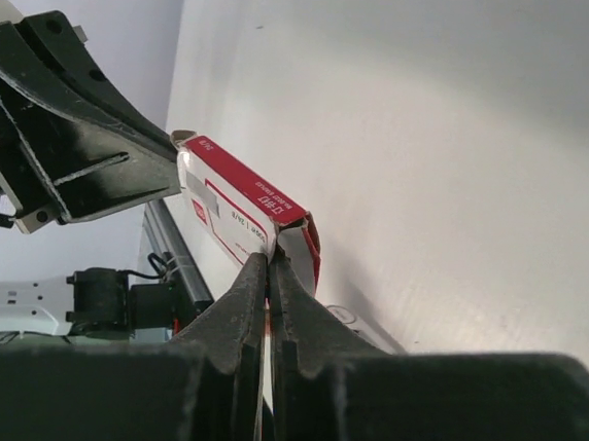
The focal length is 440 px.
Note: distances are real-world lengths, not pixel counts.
- How far is the spot at pixel [524, 365] to the spot at pixel [427, 96]?
- about 22.4 centimetres
- What is the distance between the camera and the spot at pixel [24, 208]?
- about 21.9 centimetres
- Distance, the spot at pixel [264, 78] to the spot at pixel [24, 208]?
- about 26.0 centimetres
- Along the viewing direction, how far away is the spot at pixel [524, 365]?
- about 3.5 centimetres
- Depth to the spot at pixel [181, 213], please.
- about 65.4 centimetres
- Estimate depth: the spot at pixel [169, 167].
- about 19.4 centimetres
